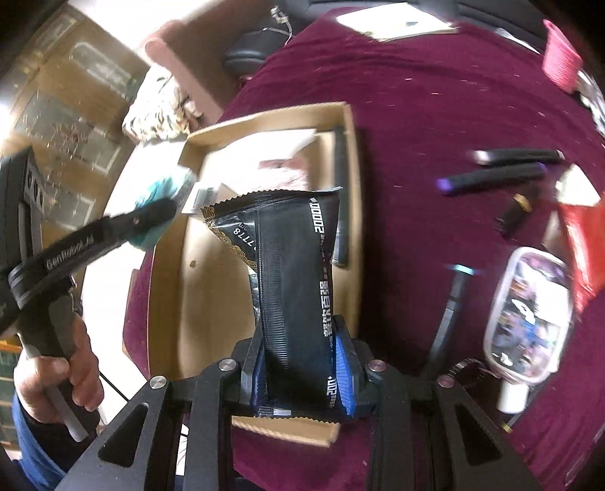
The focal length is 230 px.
**From the camera, how far is the spot at pixel [290, 323]? Round it.**
Close to 4 inches.

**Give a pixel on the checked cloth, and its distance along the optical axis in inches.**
I can't tell, because I don't see any checked cloth.

**depth of the spot at pixel [269, 385]
Round it.**
It's about 4 inches away.

**distance from camera to the long black foil sachet? Round it.**
Somewhere near 4 inches.

